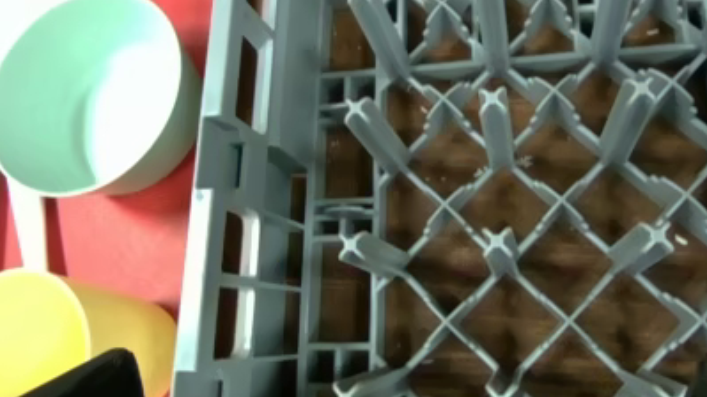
### Let me know whether the mint bowl located at (x=87, y=91) is farther from the camera than 80 centimetres.
no

### Give me the range from the camera to the dishwasher rack located at (x=566, y=117). Report lengths in cm. Roughly is fine.
27

### Now determine: the point at (x=66, y=204) or the point at (x=162, y=155), which is farther from the camera?
point at (x=66, y=204)

